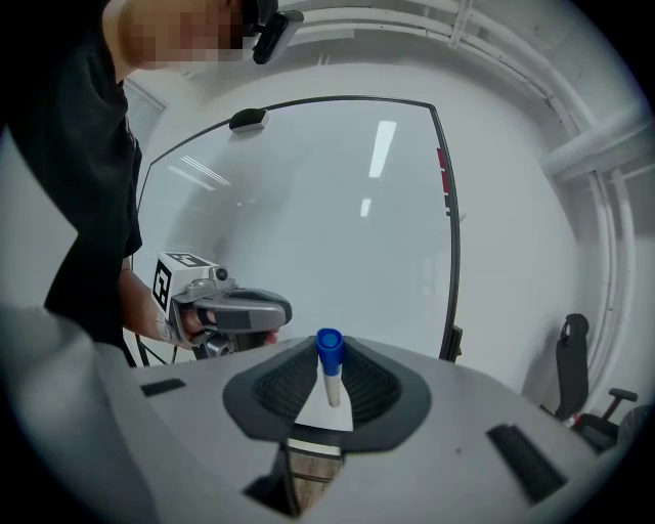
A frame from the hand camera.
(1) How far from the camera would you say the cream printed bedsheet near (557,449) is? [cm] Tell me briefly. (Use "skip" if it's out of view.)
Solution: skip
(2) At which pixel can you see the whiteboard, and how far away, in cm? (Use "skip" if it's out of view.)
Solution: (306,225), 31.1 centimetres
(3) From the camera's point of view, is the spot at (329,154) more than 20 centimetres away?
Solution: Yep
